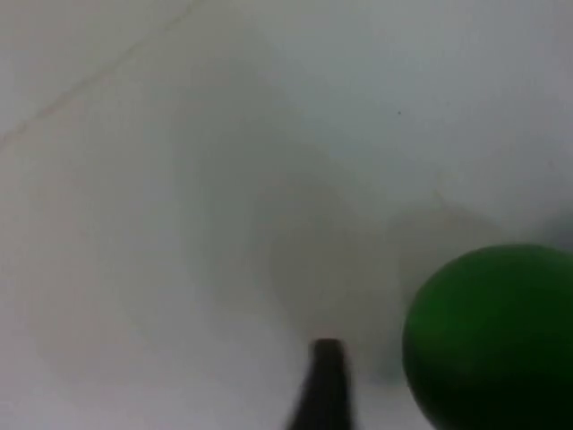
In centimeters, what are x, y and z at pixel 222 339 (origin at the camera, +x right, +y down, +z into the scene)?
(-1.6, 2.7, 12.7)

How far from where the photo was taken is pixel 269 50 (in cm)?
12.1

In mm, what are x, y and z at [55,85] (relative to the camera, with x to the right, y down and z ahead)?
(-51, -30, 120)

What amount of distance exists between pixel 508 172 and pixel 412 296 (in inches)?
1.42

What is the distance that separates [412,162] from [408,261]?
23 millimetres

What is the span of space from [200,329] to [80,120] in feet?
0.17

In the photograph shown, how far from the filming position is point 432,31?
0.402 ft

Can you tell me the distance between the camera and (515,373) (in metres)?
0.09

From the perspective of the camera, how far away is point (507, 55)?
124 mm

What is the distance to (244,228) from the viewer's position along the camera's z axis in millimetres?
125

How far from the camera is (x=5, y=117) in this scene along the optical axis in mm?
120

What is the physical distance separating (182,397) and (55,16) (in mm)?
89

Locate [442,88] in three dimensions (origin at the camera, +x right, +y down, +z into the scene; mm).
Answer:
(34, -31, 124)

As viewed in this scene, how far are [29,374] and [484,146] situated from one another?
0.12 m

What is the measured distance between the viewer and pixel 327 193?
0.12 m

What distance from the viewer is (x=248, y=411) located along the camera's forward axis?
129mm

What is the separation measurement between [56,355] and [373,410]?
0.07 metres

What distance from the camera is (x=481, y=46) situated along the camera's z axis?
0.405 ft
